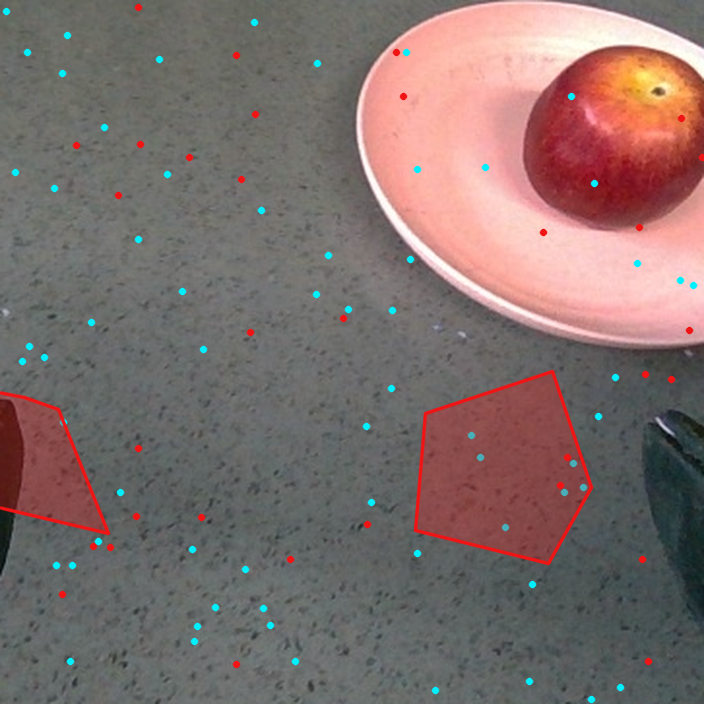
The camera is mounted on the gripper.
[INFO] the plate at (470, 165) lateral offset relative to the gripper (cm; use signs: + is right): +10
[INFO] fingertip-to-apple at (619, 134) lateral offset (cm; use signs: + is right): +14
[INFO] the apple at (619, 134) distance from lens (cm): 32
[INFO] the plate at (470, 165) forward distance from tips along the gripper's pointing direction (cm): 28
